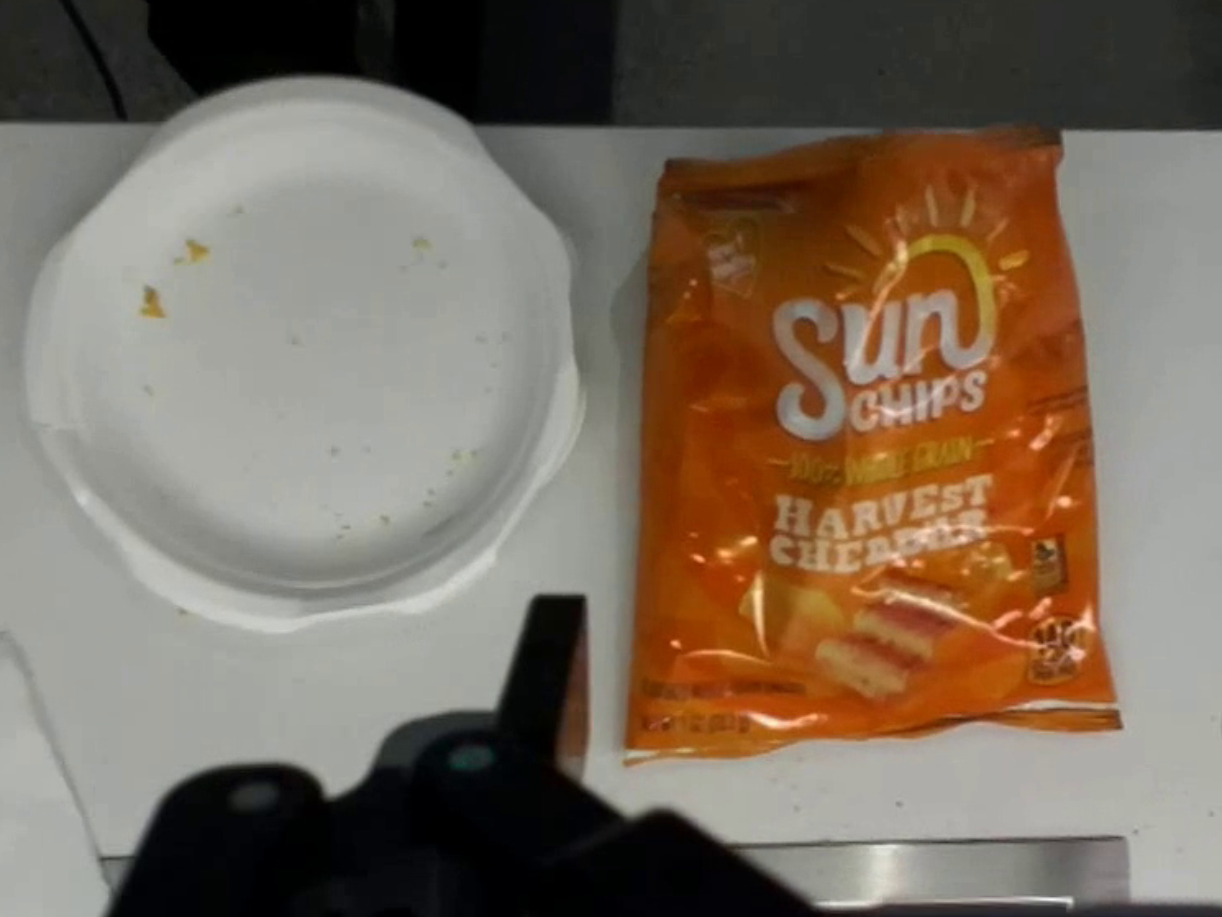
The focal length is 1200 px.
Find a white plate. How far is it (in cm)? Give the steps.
Location: (302, 353)
Edges: (105, 536), (516, 183)
Apparent size = √((516 − 105)² + (536 − 183)²) = 542 px
Actual size ≈ 14.2 cm
Depth = focal length × actual size ÷ apparent size = 1200 × 14.2 ÷ 542 = 31.4 cm
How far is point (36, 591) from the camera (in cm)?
32.3
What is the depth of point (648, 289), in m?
0.310
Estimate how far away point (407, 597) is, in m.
0.314
